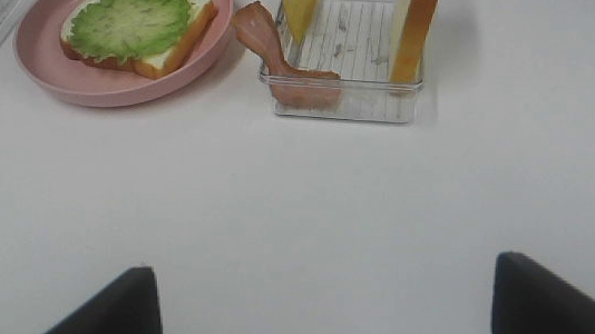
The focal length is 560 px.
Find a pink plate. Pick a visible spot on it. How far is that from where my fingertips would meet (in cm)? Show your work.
Where the fingertips would meet: at (319, 297), depth ≈ 12.0 cm
Pink plate: at (68, 79), depth ≈ 51.2 cm
Forward = object depth − fingertip depth = 51.2 − 12.0 = 39.2 cm
Right of the fingertips ≈ -22.8 cm
Down from the fingertips ≈ -9.8 cm
Straight-line distance = √(forward² + right² + down²) = √(39.2² + (-22.8)² + (-9.8)²) = 46.4 cm
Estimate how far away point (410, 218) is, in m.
0.409
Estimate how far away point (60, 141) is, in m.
0.473
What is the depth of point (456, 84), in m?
0.497
